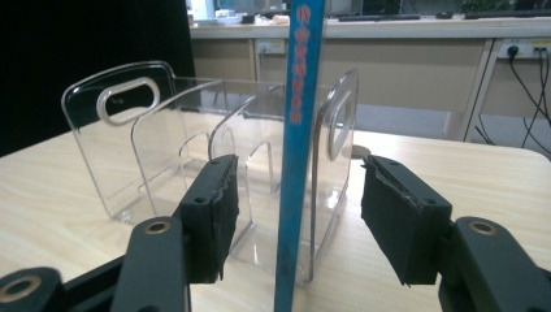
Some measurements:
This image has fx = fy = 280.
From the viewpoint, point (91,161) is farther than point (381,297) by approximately 7 cm.
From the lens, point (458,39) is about 126 cm away.
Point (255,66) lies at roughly 167 cm from the camera.
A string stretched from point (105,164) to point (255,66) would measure 148 cm.
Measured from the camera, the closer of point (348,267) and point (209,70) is point (348,267).
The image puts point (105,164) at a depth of 30 cm.
